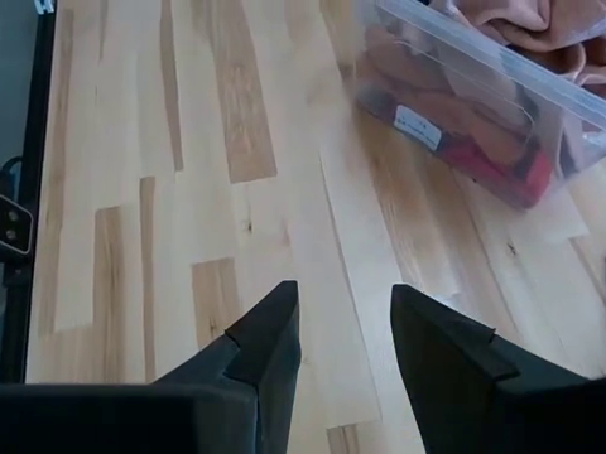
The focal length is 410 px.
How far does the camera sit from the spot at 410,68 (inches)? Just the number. 13.1
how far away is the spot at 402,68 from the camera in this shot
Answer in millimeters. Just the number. 341
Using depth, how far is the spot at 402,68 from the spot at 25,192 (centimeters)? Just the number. 37.5
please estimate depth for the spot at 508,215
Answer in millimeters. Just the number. 366
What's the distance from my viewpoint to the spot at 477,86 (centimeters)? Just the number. 29.6
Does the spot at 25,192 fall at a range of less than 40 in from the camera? yes
